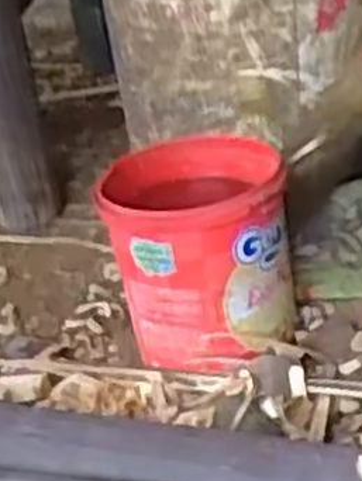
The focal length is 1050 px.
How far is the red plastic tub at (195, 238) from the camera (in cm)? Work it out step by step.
Edge pixels: (195, 136), (195, 371)
Physical span: about 18.5 cm
Span in pixels = 371 - 136 = 235 px
Depth = focal length * physical span / span in pixels = 1050 * 18.5 / 235 = 82.7 cm
